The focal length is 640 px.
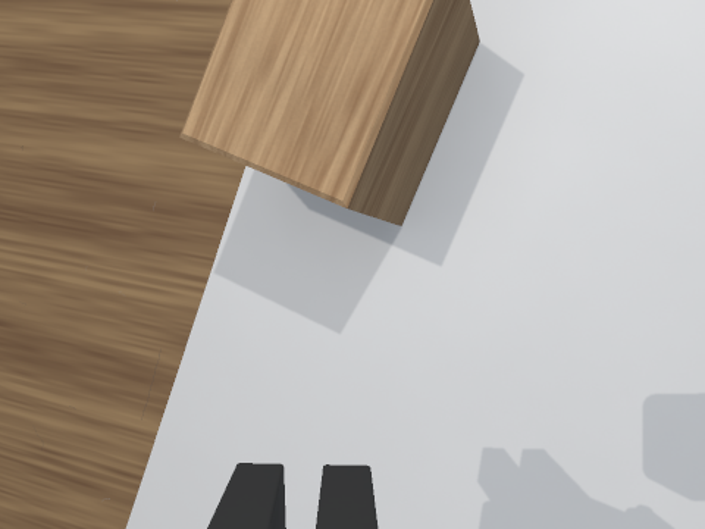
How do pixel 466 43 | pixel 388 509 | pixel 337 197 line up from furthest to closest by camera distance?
pixel 388 509, pixel 466 43, pixel 337 197

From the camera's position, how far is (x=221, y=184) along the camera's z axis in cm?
25.1

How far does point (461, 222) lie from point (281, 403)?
9.5 centimetres

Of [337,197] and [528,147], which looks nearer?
[337,197]

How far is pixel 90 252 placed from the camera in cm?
26.7

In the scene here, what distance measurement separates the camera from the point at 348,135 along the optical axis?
0.525 feet

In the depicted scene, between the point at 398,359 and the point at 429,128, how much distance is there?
8.1 cm

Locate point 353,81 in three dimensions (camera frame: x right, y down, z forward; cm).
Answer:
(0.0, -4.6, 16.0)

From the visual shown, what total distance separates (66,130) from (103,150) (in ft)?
0.068

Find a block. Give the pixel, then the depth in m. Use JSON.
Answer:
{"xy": [335, 94], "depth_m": 0.161}

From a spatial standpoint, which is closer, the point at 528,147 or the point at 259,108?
the point at 259,108

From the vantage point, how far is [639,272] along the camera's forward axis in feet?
0.679

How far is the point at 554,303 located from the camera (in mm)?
214

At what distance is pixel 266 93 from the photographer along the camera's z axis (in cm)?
16.6

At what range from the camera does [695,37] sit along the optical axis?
0.666 feet

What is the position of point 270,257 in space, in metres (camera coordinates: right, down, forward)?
(-0.031, -0.003, 0.243)

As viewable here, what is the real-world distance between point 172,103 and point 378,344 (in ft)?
0.417

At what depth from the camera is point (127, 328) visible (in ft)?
0.859
